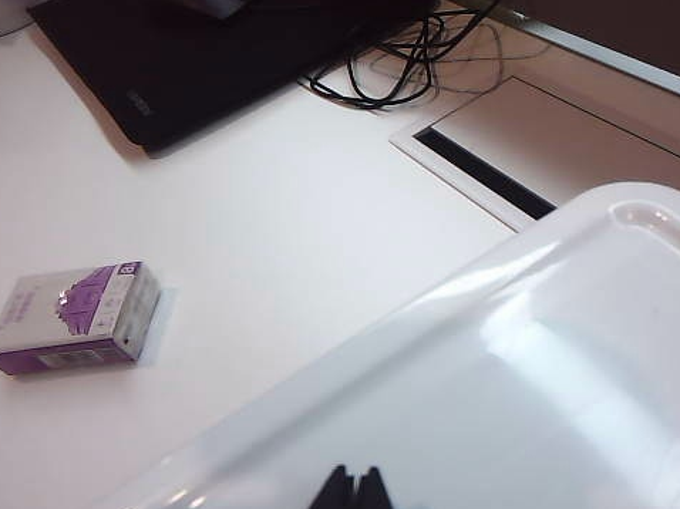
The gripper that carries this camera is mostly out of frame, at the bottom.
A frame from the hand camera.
1. How far do I need to slide sideways to line up with the purple-and-white box located at 87,316?
left: 16.9 centimeters
2. How much more must the gripper move forward for its fingers to be level with the purple-and-white box located at 87,316?
20.4 centimeters
